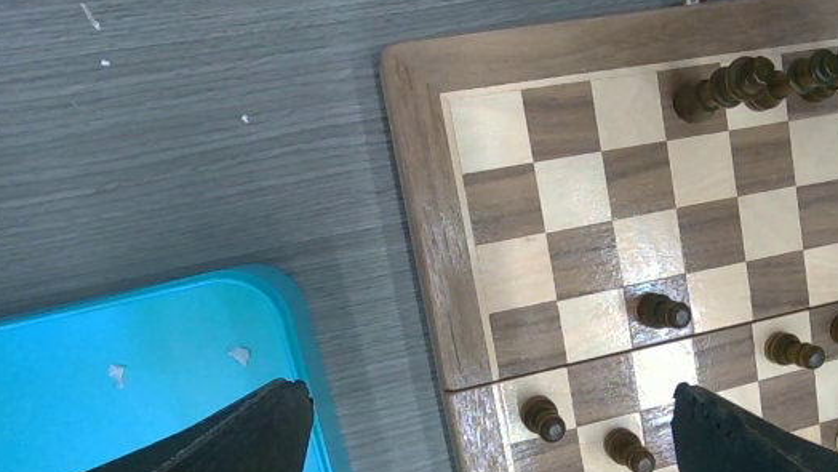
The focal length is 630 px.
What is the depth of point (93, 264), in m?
0.255
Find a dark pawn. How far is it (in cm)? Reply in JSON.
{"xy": [539, 413], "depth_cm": 26.8}
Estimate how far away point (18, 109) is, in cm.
24.3
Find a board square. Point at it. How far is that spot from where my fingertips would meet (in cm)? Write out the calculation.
Where the fingertips would meet: pixel (489, 394), depth ≈ 14.9 cm
Board square: pixel (560, 109), depth ≈ 26.2 cm
Ahead = object depth - fingertip depth = 26.2 - 14.9 = 11.3 cm
Right of the fingertips ≈ 2.7 cm
Down from the fingertips ≈ -10.5 cm
Total distance = sqrt(ahead^2 + right^2 + down^2) = sqrt(11.3^2 + 2.7^2 + (-10.5)^2) = 15.7 cm
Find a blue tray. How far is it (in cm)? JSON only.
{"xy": [162, 341], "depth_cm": 26.2}
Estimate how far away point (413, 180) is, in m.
0.254
